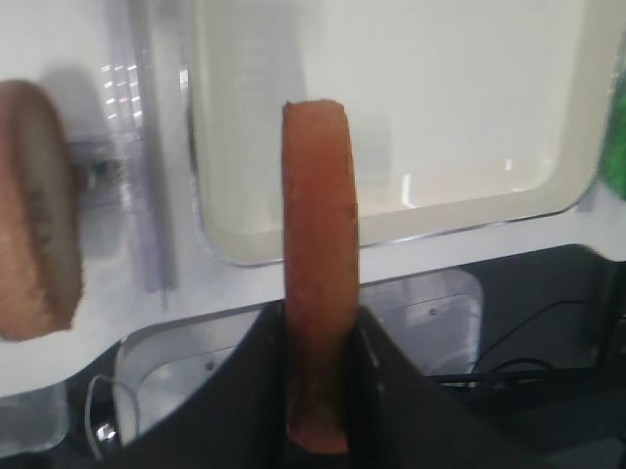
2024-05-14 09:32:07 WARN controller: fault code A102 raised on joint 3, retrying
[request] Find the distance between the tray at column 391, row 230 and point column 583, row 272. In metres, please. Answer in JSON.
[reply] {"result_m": 0.192}
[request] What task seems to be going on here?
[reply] The robot seems to be moving an item above some trays, perhaps to pick it up or put it down.
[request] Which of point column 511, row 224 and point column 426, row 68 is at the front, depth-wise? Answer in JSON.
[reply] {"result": "point column 426, row 68"}
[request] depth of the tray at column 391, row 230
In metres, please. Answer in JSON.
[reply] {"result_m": 0.284}
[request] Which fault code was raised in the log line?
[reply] A102
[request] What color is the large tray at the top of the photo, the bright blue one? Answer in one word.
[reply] Cream
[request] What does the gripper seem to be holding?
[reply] A long reddish-orange object
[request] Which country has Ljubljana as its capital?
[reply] Slovenia
